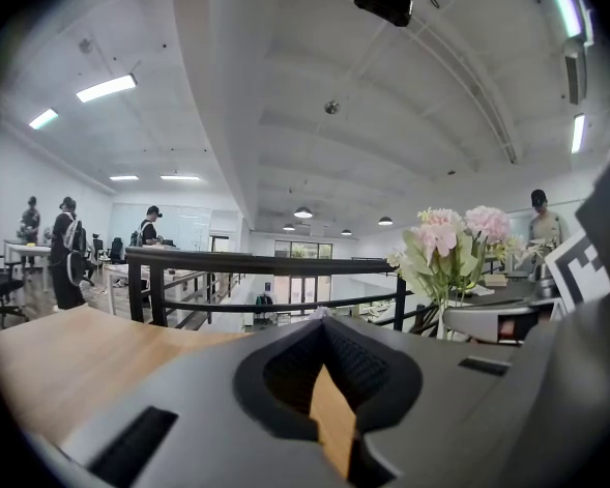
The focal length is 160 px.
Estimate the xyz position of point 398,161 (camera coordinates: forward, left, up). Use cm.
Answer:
(339.7, -240.6, 218.8)

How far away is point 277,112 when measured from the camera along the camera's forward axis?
7.663ft

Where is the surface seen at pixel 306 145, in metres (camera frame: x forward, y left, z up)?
(3.239, 0.002, 2.260)

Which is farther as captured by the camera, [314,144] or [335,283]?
[335,283]

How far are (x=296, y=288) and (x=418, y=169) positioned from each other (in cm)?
623.1

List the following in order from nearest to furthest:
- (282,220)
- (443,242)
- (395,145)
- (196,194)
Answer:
(443,242) → (395,145) → (196,194) → (282,220)

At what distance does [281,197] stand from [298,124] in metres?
3.406

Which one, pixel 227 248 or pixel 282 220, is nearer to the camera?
pixel 227 248

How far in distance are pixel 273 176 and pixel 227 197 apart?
1648mm

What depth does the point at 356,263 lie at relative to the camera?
0.790 m

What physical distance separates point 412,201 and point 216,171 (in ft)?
22.211

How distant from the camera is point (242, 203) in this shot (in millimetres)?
3479

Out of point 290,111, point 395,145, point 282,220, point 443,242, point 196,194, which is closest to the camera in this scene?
point 443,242

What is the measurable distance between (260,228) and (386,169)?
4.865 m

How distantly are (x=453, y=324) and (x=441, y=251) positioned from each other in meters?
0.085

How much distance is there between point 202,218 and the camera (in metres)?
4.429

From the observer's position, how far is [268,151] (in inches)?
136.36

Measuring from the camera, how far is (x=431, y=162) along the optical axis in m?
3.118

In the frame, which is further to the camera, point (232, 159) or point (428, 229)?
point (232, 159)

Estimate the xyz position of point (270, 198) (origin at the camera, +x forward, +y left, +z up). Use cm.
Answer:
(596.0, 135.0, 178.9)

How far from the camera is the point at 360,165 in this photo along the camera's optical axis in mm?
3806

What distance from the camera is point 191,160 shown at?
3.594m

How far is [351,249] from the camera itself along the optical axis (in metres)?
6.308
